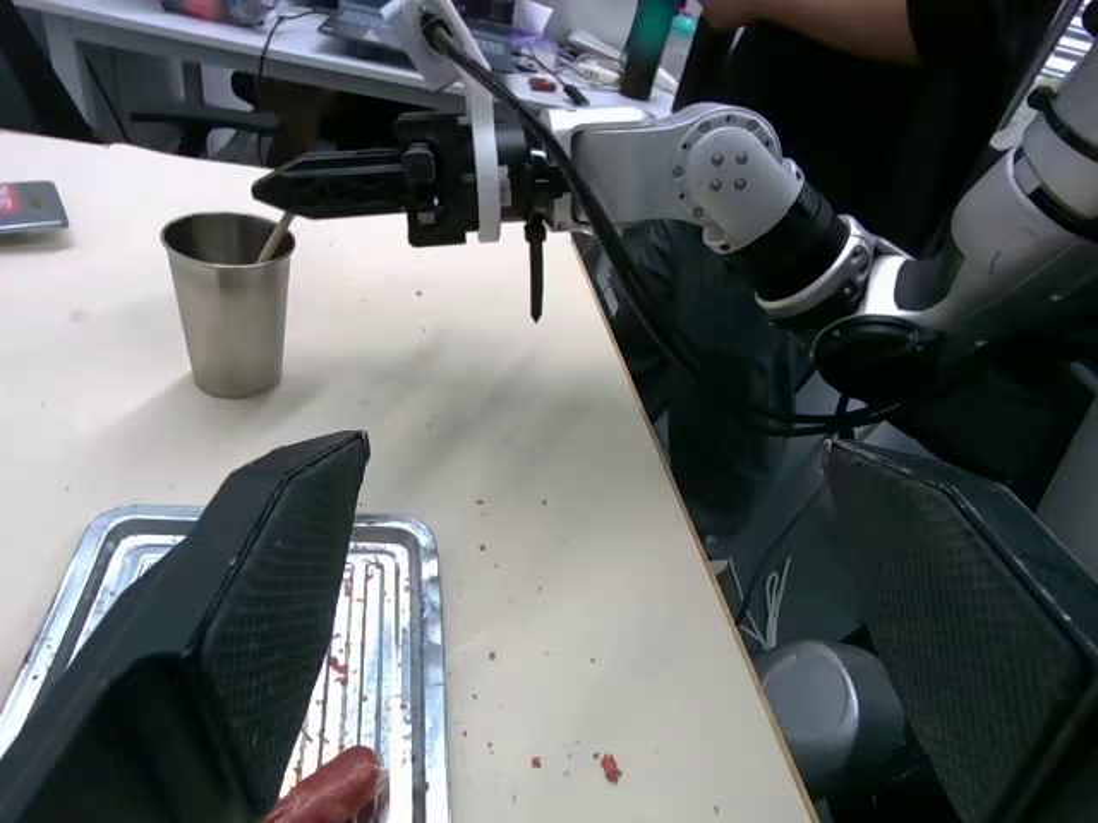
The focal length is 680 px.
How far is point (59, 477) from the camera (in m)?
0.301
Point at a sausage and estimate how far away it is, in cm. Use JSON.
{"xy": [345, 789], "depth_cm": 20.9}
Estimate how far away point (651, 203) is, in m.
0.343
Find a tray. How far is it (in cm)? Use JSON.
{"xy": [380, 695], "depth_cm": 24.9}
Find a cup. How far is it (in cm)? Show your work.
Position in the image: (230, 299)
Edges: (222, 213), (262, 392)
Size in pixels = √((262 - 222)² + (392 - 213)²) = 183 px
Real size ≈ 9.9 cm
Distance from the camera = focal length × real size / size in pixels = 680 × 9.9 / 183 = 36.8 cm
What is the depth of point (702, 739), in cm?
26.3
